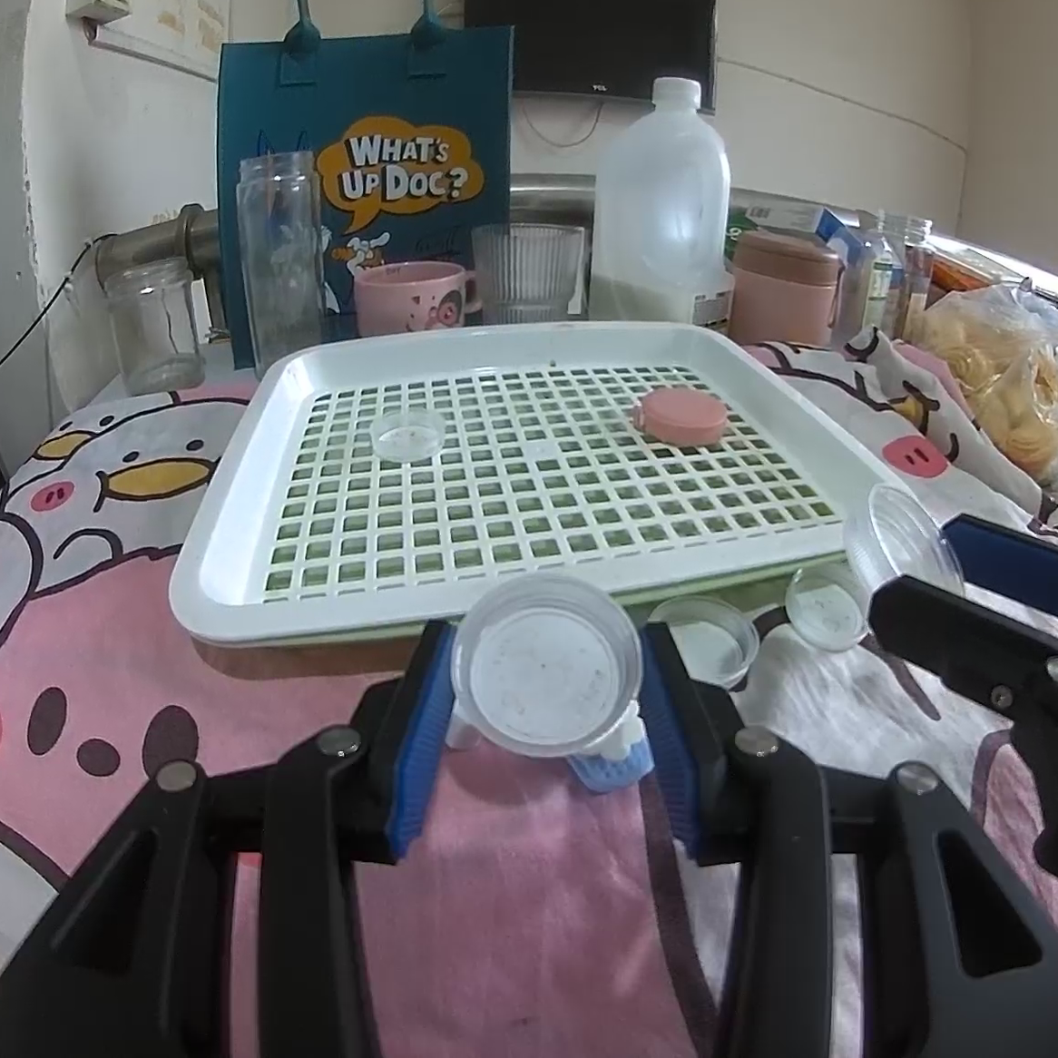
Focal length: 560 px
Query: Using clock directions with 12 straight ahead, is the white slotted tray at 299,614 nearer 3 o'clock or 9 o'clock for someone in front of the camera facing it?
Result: 3 o'clock
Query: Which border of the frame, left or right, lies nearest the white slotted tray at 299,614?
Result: left
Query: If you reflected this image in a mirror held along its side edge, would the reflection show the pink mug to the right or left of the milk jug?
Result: right
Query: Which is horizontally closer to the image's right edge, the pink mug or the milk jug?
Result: the milk jug
